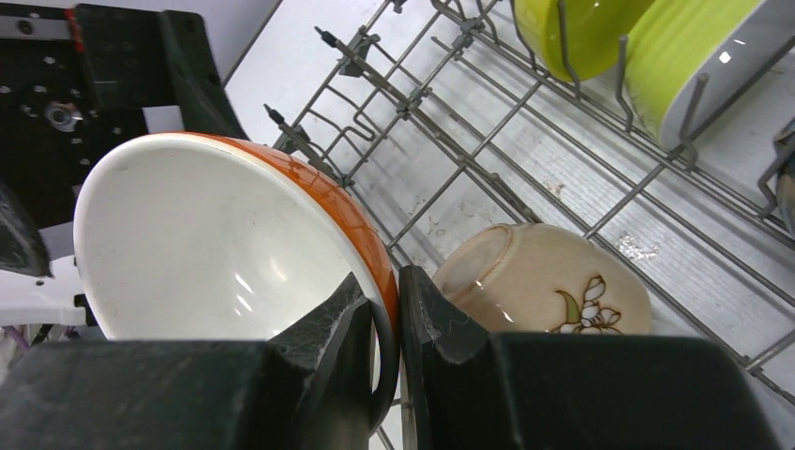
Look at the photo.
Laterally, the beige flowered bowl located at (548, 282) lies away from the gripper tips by 2.7 in to the right.
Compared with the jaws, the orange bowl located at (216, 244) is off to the left.
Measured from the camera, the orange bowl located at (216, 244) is 6.2 in away.
